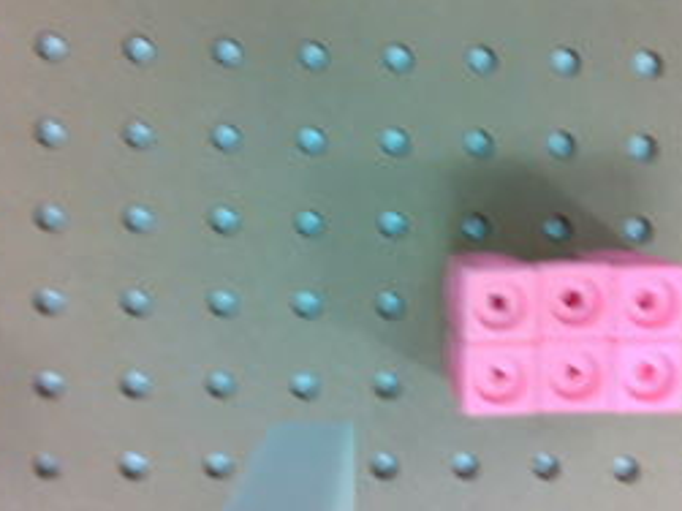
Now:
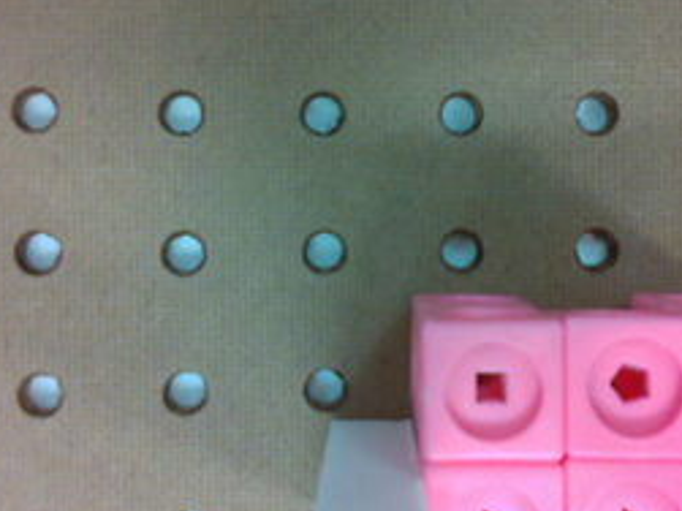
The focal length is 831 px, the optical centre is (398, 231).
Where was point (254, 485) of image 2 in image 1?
[347, 361]
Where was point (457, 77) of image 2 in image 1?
[479, 123]
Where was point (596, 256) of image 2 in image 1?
[559, 233]
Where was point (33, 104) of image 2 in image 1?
[224, 131]
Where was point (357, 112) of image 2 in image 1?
[416, 141]
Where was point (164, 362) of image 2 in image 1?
[296, 287]
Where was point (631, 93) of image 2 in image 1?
[585, 134]
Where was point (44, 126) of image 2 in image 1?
[230, 144]
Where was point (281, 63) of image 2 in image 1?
[371, 111]
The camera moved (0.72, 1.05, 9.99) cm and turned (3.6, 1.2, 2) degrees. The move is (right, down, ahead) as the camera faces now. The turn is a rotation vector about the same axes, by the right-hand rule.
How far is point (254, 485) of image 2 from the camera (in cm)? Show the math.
Same point in image 1: (347, 361)
Lens distortion: small
With the camera's turn undone = (347, 361) rotated by (-3.6, -1.2, -2) degrees = (334, 417)
Disparity in x = 334 - 254 = 80 px
Pixels from centre = 334 - 398 = -64 px
Depth = (focal length * move right - pixels from centre * move ahead) / disparity = (831 * 0.72 - (-64) * 9.99) / 80 = (598.32 - (-639.36)) / 80 = 1237.68 / 80 = 15.5 cm
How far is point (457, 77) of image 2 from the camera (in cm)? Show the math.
Same point in image 1: (479, 123)
Lens distortion: small
With the camera's turn undone = (479, 123) rotated by (-3.6, -1.2, -2) degrees = (458, 173)
Disparity in y = 173 - 77 = 96 px
Pixels from centre = 173 - 231 = -58 px
Depth = (focal length * move down - pixels from centre * move ahead) / disparity = (831 * 1.05 - (-58) * 9.99) / 96 = (872.55 - (-579.42)) / 96 = 1451.97 / 96 = 15.1 cm
